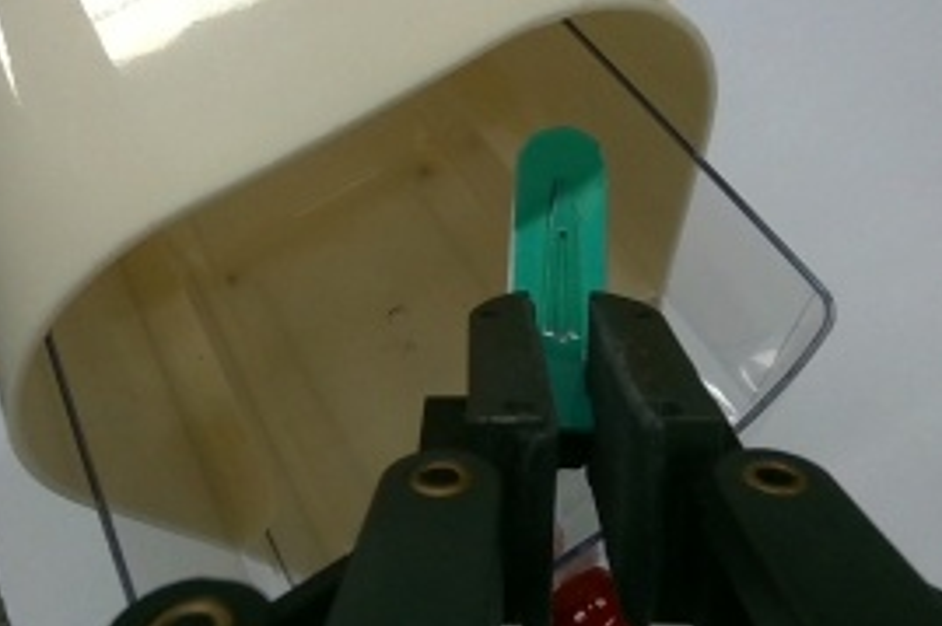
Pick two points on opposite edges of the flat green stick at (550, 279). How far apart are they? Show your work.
Actual size ~ 1.6 cm
Edge pixels: (513, 279), (607, 279)
Apparent size = 607 - 513 = 94 px
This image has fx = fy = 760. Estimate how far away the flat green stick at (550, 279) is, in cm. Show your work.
Distance from the camera = focal length * actual size / apparent size = 760 * 1.6 / 94 = 12.9 cm
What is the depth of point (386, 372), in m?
0.29
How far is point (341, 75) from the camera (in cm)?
9.7
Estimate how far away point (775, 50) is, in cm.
36.7
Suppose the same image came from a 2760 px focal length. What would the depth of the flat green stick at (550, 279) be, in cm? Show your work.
Distance from the camera = focal length * actual size / apparent size = 2760 * 1.6 / 94 = 47.0 cm
